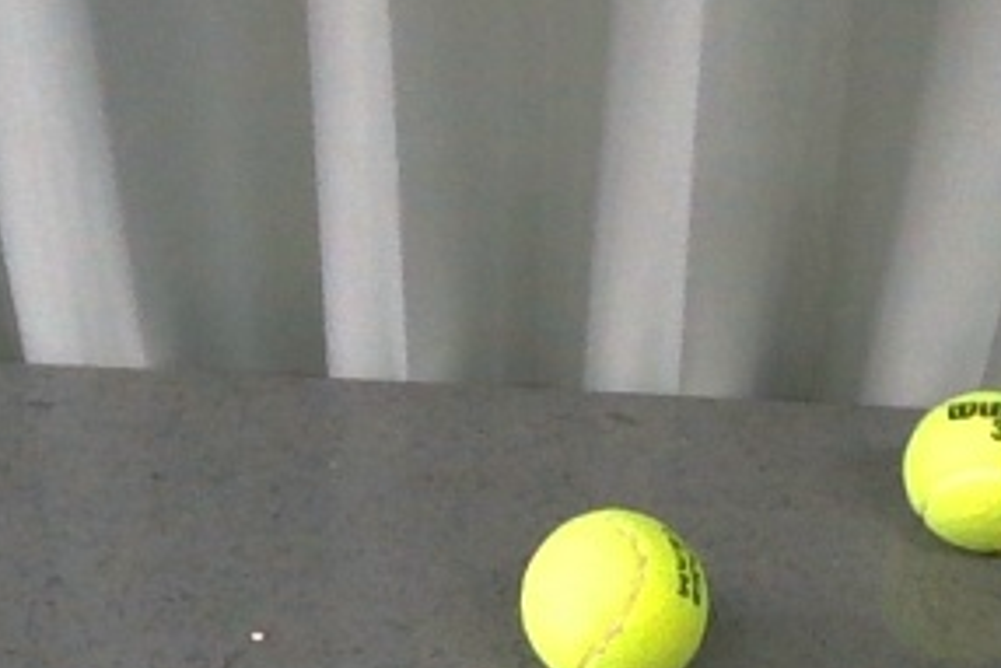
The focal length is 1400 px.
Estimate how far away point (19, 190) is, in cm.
66.4
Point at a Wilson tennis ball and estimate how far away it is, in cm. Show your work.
Position in the image: (985, 459)
Edge pixels: (988, 393), (988, 550)
Size in the image = 550 - 393 = 157 px
Physical size ~ 6.6 cm
Depth = focal length * physical size / size in the image = 1400 * 6.6 / 157 = 58.9 cm
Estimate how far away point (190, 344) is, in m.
0.728
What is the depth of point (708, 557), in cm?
59.4
